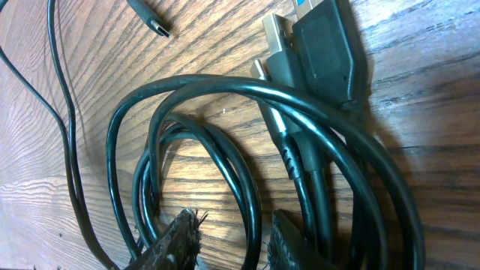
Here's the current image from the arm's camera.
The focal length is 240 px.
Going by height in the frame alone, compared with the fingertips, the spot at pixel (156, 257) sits lower.
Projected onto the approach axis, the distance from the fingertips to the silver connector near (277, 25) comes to 1.6cm.
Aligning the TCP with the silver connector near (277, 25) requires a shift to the right.
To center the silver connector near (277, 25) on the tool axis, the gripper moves 1.3cm right and 7.0cm up.
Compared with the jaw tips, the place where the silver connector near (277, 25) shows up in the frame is higher.
